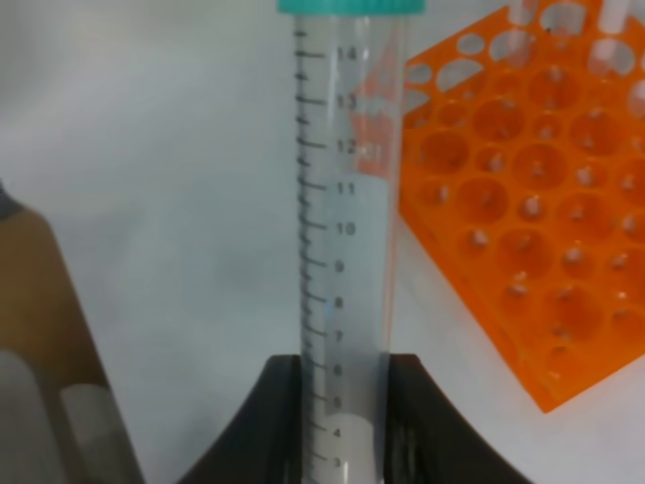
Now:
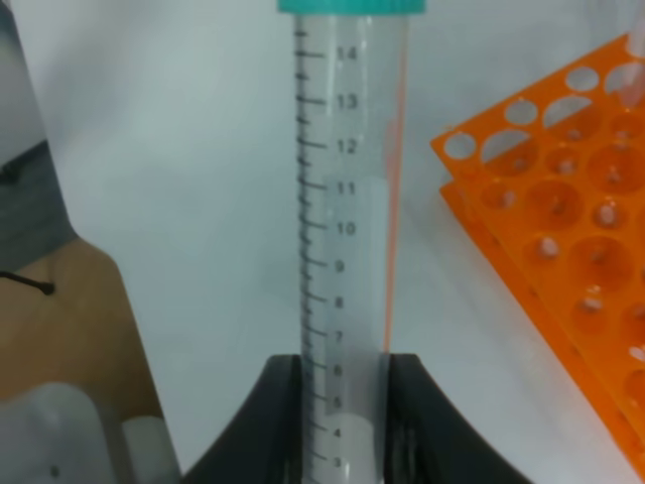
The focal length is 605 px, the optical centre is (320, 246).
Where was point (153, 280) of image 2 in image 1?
[87, 239]
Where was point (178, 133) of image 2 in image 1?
[108, 100]
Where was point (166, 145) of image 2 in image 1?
[97, 111]
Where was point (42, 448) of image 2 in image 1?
out of view
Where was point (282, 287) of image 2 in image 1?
[212, 241]
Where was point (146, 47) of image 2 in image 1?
[74, 18]
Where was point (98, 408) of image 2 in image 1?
[35, 375]
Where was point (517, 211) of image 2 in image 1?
[414, 159]
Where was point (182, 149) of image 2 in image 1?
[113, 115]
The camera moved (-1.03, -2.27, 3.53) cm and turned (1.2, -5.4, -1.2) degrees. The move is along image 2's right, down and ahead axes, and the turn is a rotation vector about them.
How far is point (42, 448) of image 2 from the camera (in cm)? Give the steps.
Same point in image 1: out of view, so can't triangulate
Depth by eye ≈ 58.6 cm
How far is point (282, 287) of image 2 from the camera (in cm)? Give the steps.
Same point in image 1: (212, 241)
Lens distortion: small
Without the rotation = (212, 241) rotated by (-1.2, 5.4, 1.2) degrees = (270, 252)
Disparity in y = 252 − 287 = -35 px
Pixels from centre = 252 − 246 = 6 px
Depth = (focal length × move down − pixels from centre × move ahead) / disparity = (605 × (-2.27) − 6 × 3.53) / (-35) = (-1373.35 − 21.18) / (-35) = -1394.53 / (-35) = 39.8 cm
